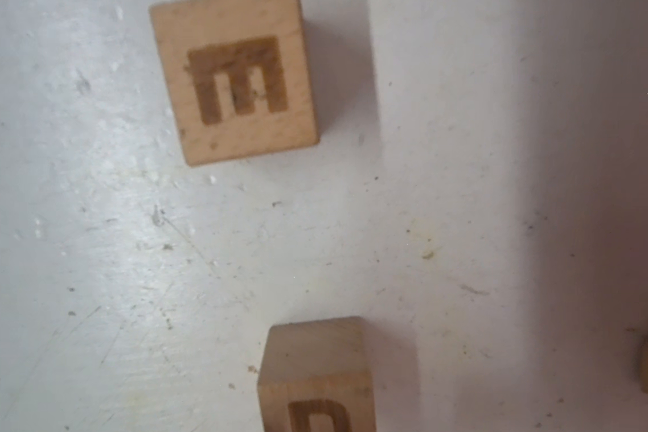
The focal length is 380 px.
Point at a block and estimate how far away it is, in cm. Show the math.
Pixel: (231, 40)
Endpoints: (166, 86), (307, 62)
Span in pixels = sqrt((307 - 166)^2 + (86 - 62)^2) = 143 px
True span: about 3.0 cm
Depth = focal length * true span / span in pixels = 380 * 3.0 / 143 = 8.0 cm
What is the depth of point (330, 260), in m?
0.12
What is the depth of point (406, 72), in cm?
10.7
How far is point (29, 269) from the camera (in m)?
0.12
